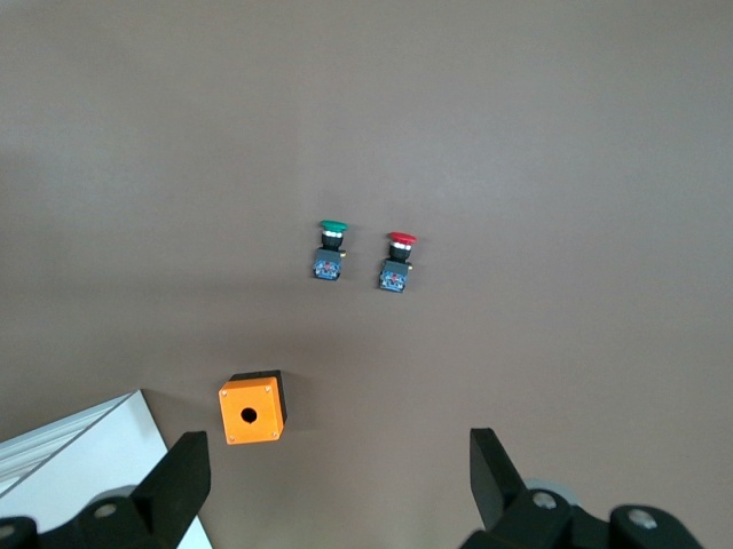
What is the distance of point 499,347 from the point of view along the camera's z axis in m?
0.642

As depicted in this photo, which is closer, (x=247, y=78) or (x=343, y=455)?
(x=247, y=78)

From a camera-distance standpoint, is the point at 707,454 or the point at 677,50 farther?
the point at 707,454

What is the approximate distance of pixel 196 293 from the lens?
635 millimetres

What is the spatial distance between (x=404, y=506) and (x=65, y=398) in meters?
0.536

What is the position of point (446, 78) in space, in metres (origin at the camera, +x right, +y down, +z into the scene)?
(0.104, -0.267, 0.593)

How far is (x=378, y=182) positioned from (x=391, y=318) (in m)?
0.193

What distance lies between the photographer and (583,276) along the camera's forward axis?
627 millimetres

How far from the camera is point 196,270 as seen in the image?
2.069 ft

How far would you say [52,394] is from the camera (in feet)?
2.147

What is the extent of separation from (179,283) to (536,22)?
0.606 meters

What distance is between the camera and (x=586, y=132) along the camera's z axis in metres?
0.601

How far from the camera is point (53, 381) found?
0.652 metres

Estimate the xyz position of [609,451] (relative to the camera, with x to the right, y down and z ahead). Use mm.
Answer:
(363, 264, 662)

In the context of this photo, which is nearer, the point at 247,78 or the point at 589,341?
the point at 247,78

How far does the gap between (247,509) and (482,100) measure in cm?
69.4

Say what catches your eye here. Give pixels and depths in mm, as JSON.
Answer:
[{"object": "red button", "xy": [396, 261], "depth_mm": 608}]

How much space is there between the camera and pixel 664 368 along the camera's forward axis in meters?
0.644
